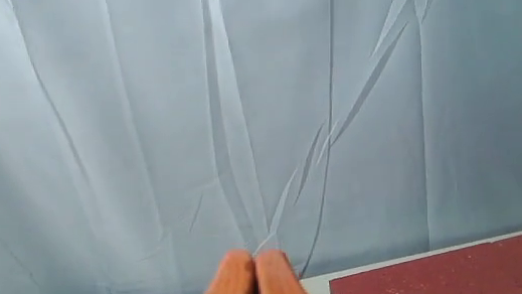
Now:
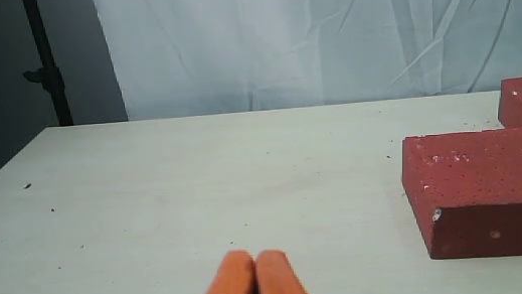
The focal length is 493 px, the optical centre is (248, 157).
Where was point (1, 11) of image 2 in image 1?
out of view
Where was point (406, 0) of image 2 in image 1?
[242, 205]
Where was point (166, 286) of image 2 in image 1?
out of view
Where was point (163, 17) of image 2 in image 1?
[11, 241]
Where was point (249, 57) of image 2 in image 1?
[105, 266]
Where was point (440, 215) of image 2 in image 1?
out of view
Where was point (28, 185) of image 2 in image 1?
out of view
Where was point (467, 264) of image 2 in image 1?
out of view
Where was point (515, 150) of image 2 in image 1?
out of view
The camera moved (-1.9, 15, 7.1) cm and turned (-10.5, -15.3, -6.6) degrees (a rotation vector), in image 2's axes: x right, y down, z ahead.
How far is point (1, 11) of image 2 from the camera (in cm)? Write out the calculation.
In image 1: out of view, so can't triangulate
Depth ≈ 74.6 cm
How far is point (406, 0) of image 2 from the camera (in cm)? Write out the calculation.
In image 1: (242, 205)
Lens distortion: small
With the camera's turn undone = (242, 205) rotated by (10.5, 15.3, 6.6) degrees = (376, 121)
Parallax in y = 121 − 0 = 121 px
Pixels from centre = 121 − 157 = -36 px
Depth = (focal length × move down − pixels from centre × move ahead) / parallax = (493 × 15 − (-36) × 7.1) / 121 = (7395 − (-255.6)) / 121 = 7650.6 / 121 = 63.2 cm
